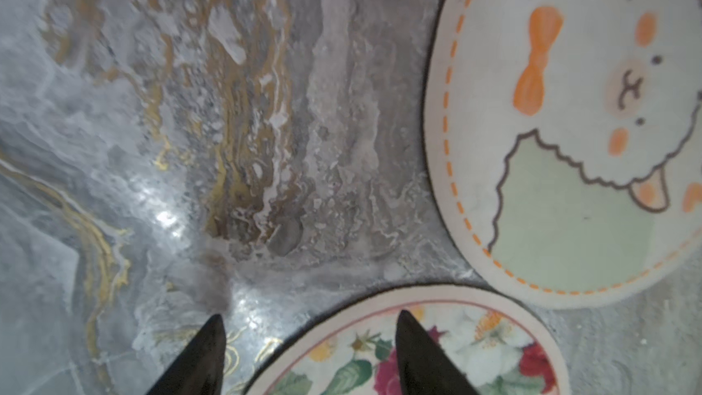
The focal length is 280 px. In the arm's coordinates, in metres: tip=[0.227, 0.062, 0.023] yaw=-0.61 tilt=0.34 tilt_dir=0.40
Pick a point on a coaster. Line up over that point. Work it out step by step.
Coaster: pixel (568, 107)
Where the gripper would land: (307, 301)
Offset right in the image ≈ 0.103 m
Offset up in the image ≈ 0.067 m
Image right, in the arm's axes = (cos(yaw), sin(yaw)) = (cos(-0.61), sin(-0.61)) = (0.820, -0.573)
Image up, in the arm's axes = (-sin(yaw), cos(yaw)) = (0.573, 0.820)
Move = offset right × image right + offset up × image up = 0.103 × (0.820, -0.573) + 0.067 × (0.573, 0.820) = (0.123, -0.004) m
Goal = tip + move = (0.227, 0.062) + (0.123, -0.004) = (0.350, 0.058) m
Distance to move = √(0.123² + (-0.004)²) = 0.123 m
Lined up before moving (within 0.02 m)? 0.123 ≥ 0.02, so no
